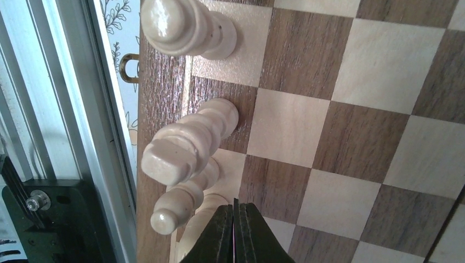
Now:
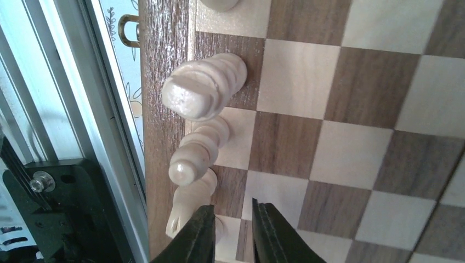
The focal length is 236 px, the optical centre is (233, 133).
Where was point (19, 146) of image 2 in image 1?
[20, 162]
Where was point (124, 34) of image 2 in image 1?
[125, 71]
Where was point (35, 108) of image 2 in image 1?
[39, 128]
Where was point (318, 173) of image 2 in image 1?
[306, 220]
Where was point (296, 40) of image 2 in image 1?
[287, 91]
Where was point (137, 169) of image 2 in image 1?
[133, 190]
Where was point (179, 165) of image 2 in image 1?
[160, 215]
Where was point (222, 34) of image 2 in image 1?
[216, 80]
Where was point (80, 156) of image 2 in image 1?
[77, 177]
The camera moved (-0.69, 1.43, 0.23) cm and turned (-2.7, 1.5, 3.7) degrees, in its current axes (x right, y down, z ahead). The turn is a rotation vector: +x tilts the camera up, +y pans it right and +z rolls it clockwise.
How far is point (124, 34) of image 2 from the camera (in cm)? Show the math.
In image 1: (125, 71)
Lens distortion: small
Without the rotation = (125, 71) rotated by (2.7, -1.5, -3.7) degrees = (112, 66)
Shift in y = 66 − 34 = 32 px
Pixels from centre = 66 − 133 = -67 px
Depth = (focal length × move down − pixels from centre × move ahead) / shift = (236 × 1.43 − (-67) × 0.23) / 32 = (337.48 − (-15.41)) / 32 = 352.89 / 32 = 11.0 cm
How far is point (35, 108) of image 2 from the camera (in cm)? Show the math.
In image 1: (39, 128)
Lens distortion: small
Without the rotation = (39, 128) rotated by (2.7, -1.5, -3.7) degrees = (28, 130)
Shift in y = 130 − 108 = 22 px
Pixels from centre = 130 − 133 = -3 px
Depth = (focal length × move down − pixels from centre × move ahead) / shift = (236 × 1.43 − (-3) × 0.23) / 22 = (337.48 − (-0.69)) / 22 = 338.17 / 22 = 15.4 cm
